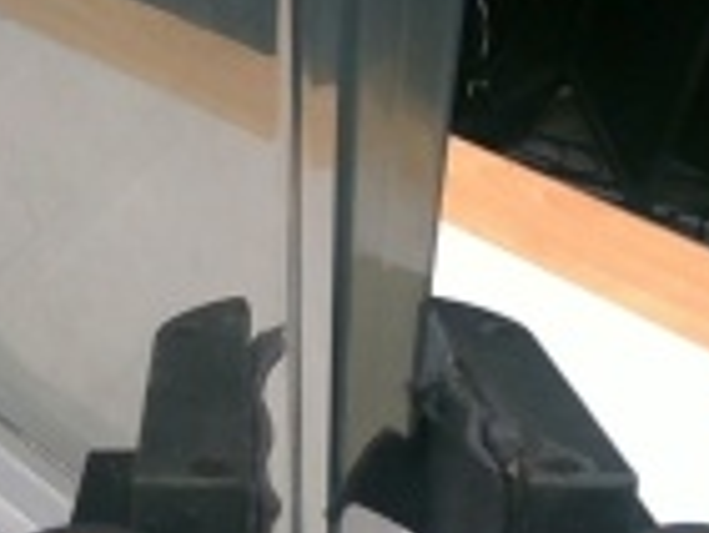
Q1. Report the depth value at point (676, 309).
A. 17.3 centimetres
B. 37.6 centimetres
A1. B

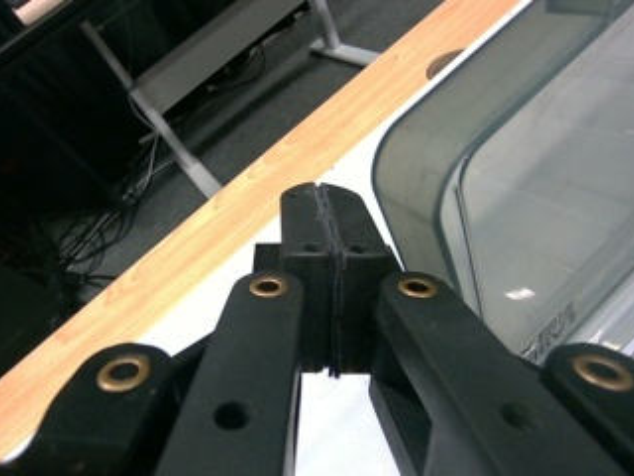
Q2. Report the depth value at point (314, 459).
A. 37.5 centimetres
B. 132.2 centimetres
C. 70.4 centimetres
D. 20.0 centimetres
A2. D

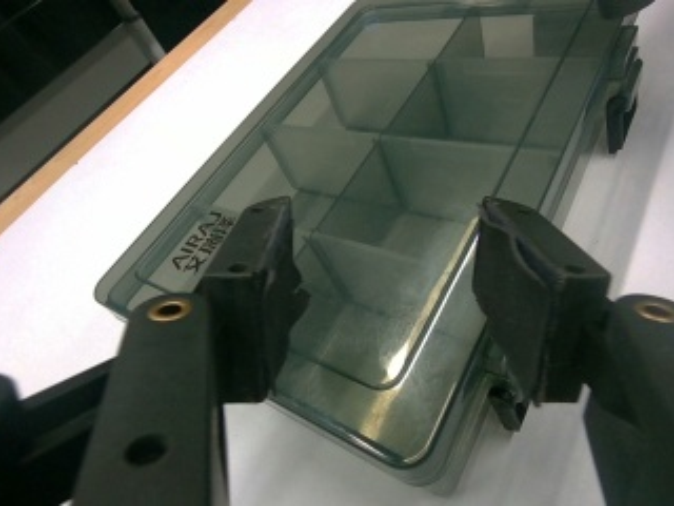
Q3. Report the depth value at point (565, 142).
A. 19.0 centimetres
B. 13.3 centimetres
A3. B

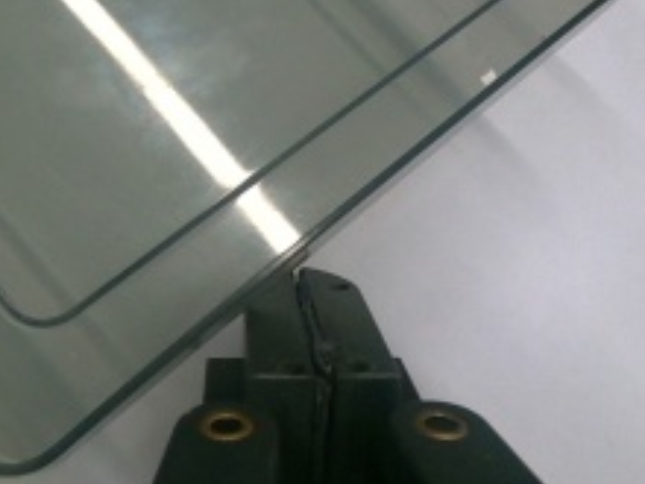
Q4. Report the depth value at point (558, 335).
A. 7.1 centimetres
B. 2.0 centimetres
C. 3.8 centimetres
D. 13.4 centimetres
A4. D

